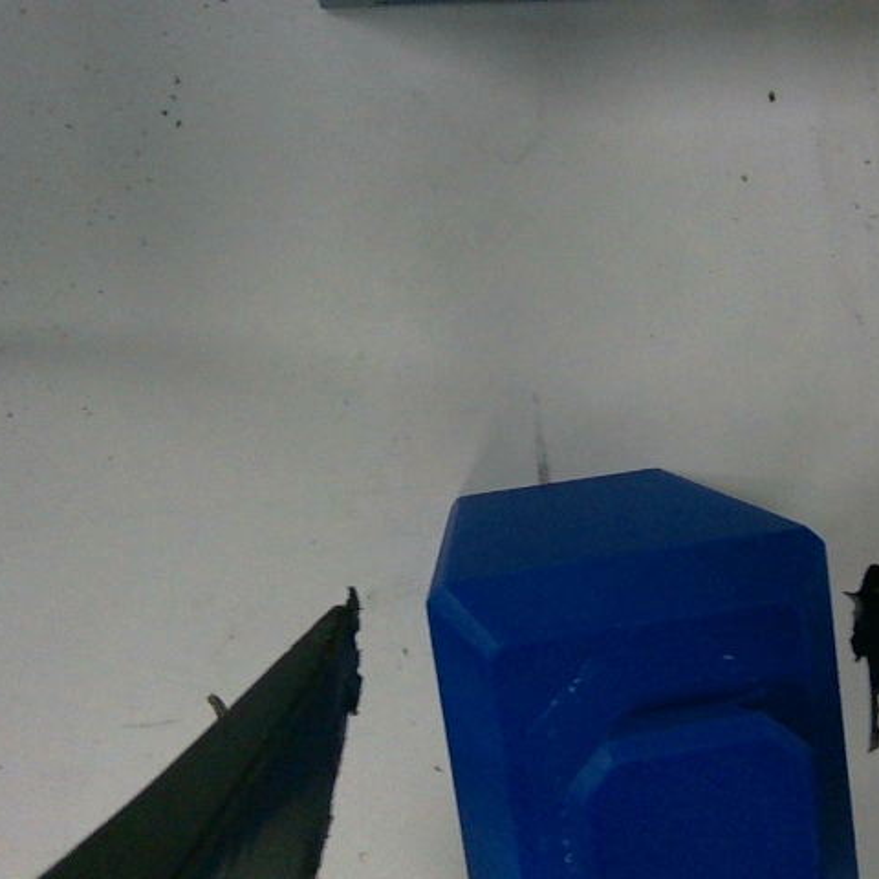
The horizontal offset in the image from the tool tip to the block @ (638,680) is 0.004 metres to the right.
